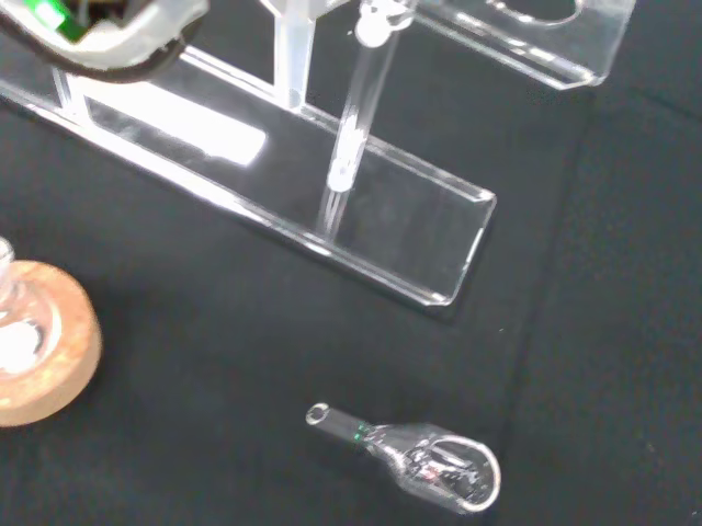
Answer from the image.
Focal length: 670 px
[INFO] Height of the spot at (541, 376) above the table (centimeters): 0.0
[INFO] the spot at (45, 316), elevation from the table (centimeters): 3.2
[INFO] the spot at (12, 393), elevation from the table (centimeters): 2.6
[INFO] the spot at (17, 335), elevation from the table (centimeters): 3.3
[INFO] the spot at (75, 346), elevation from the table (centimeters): 2.7
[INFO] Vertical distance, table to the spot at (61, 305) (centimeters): 3.0
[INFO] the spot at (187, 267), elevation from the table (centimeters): 0.0
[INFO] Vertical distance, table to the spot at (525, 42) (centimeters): 18.7
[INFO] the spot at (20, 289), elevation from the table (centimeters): 5.2
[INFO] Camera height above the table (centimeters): 36.4
